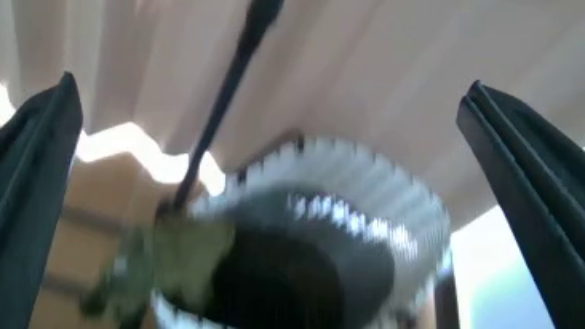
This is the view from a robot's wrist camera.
depth of the point at (248, 283) (centimetres) = 115.3
depth at the point at (542, 245) (centimetres) = 15.3
the point at (178, 13) distance from viewpoint (centimetres) = 99.7
foreground pick, the point at (550, 232) vs the point at (198, 297) = point at (550, 232)
distance camera to the point at (286, 206) (centimetres) = 113.0
